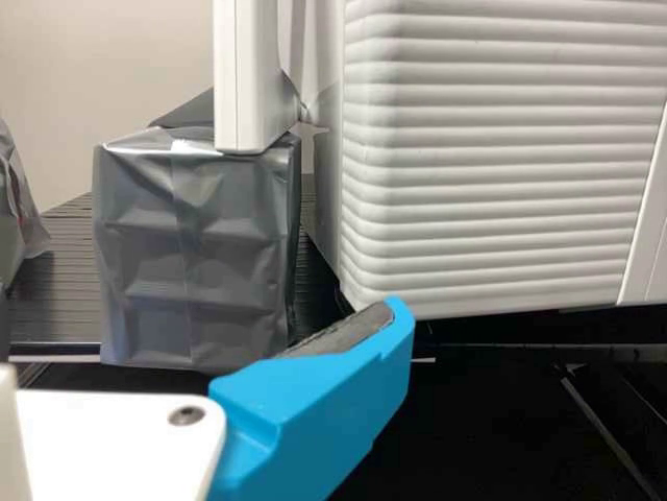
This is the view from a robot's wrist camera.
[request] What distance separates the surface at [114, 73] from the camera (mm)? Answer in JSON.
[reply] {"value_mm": 766}
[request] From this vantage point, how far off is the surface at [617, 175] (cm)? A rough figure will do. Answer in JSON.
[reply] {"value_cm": 19}
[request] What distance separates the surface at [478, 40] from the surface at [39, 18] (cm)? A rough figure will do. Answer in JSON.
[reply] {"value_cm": 84}
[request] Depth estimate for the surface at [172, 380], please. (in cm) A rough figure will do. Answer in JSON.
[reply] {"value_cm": 26}
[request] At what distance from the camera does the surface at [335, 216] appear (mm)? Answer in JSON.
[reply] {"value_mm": 230}
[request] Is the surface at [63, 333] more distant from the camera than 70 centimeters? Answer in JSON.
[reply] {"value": false}
